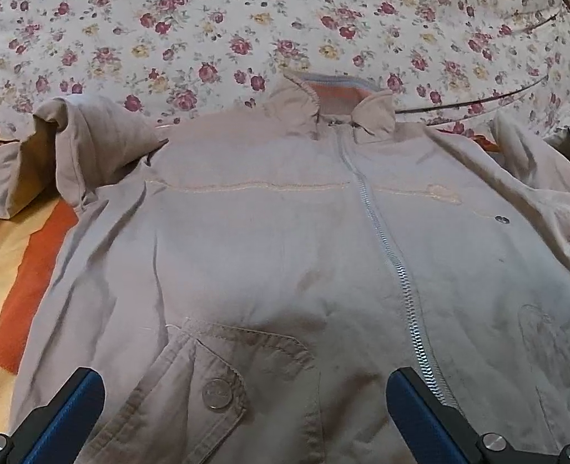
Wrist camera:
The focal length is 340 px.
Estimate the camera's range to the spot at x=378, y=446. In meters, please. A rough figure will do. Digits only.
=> 0.12
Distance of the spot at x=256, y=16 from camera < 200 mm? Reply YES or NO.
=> NO.
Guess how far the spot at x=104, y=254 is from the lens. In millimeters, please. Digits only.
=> 196
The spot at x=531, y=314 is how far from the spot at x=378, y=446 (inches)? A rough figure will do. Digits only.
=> 5
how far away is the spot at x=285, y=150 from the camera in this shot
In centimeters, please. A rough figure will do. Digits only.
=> 34
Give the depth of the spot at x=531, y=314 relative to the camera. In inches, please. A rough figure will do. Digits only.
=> 7
